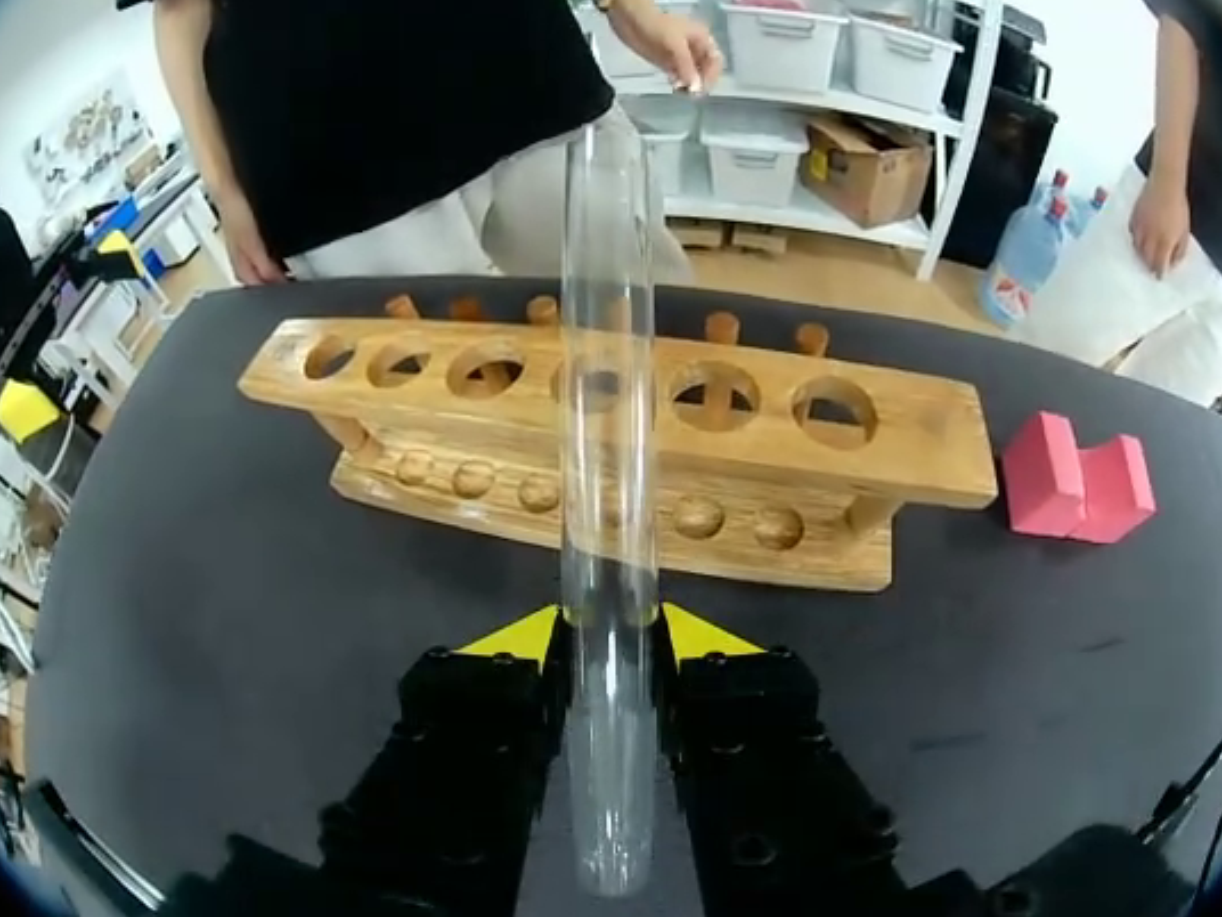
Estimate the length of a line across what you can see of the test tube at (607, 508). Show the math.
Actual size ≈ 1.9 cm
Edge pixels: (564, 508), (656, 508)
Size in the image = 656 − 564 = 92 px
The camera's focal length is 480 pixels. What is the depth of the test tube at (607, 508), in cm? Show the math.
Distance = focal length × actual size / size in the image = 480 × 1.9 / 92 = 9.9 cm
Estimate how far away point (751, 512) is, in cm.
16.7
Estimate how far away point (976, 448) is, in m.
0.097
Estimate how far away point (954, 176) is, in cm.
100.4
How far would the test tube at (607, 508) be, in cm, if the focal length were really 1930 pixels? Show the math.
Distance = focal length × actual size / size in the image = 1930 × 1.9 / 92 = 39.9 cm
